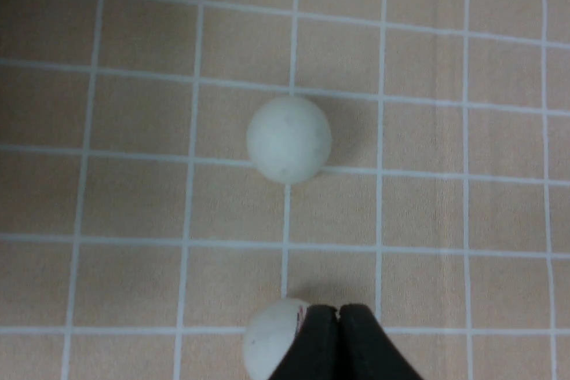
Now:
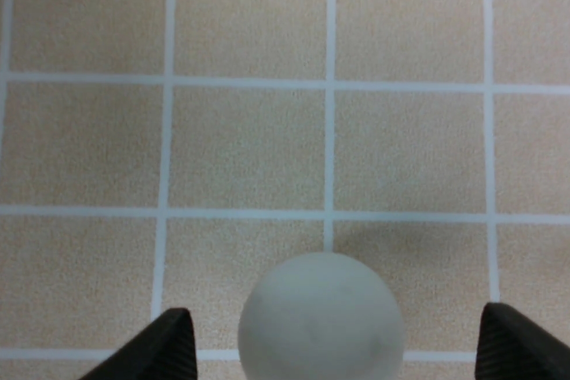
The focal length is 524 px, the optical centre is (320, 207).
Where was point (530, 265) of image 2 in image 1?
[400, 126]
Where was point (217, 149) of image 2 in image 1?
[227, 50]
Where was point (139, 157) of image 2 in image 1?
[182, 51]
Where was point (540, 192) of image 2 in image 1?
[407, 88]
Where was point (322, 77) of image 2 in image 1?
[288, 15]
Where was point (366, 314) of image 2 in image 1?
[313, 123]
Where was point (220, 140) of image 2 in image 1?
[229, 45]
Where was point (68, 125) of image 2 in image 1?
[139, 30]
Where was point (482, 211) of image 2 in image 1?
[375, 95]
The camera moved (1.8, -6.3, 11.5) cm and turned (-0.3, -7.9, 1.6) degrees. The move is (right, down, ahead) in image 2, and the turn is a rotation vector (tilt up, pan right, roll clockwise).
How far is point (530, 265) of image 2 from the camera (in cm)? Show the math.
Match in image 1: (400, 126)
Lens distortion: small
With the camera's turn undone = (400, 126) rotated by (0.3, 7.9, -1.6) degrees = (474, 117)
Parallax in y = 117 - 265 = -148 px
Pixels from centre = 117 - 207 = -90 px
Depth = (focal length * move down - pixels from centre * move ahead) / parallax = (524 * (-6.3) - (-90) * 11.5) / (-148) = (-3301.2 - (-1035)) / (-148) = -2266.2 / (-148) = 15.3 cm
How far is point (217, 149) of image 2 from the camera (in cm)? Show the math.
Match in image 1: (227, 50)
Lens distortion: small
With the camera's turn undone = (227, 50) rotated by (0.3, 7.9, -1.6) degrees = (296, 51)
Parallax in y = 51 - 149 = -98 px
Pixels from centre = 51 - 207 = -156 px
Depth = (focal length * move down - pixels from centre * move ahead) / parallax = (524 * (-6.3) - (-156) * 11.5) / (-98) = (-3301.2 - (-1794)) / (-98) = -1507.2 / (-98) = 15.4 cm
